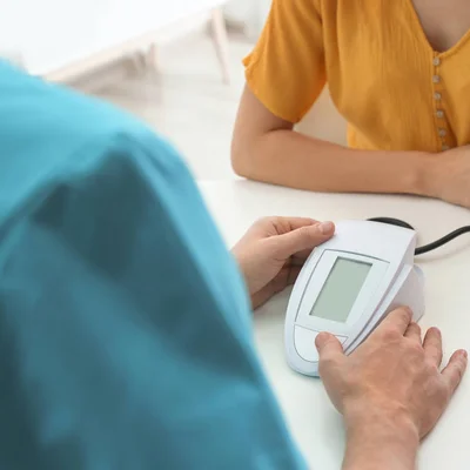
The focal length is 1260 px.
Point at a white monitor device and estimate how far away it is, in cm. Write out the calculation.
Position in the image: (351, 288)
Edge pixels: (286, 351), (413, 230)
Size in the image = √((413 - 286)² + (351 - 230)²) = 175 px
Real size ≈ 15.8 cm
Depth = focal length × real size / size in the image = 1260 × 15.8 / 175 = 113.8 cm
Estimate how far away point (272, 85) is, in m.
1.42
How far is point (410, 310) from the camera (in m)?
1.12
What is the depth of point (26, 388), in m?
0.67
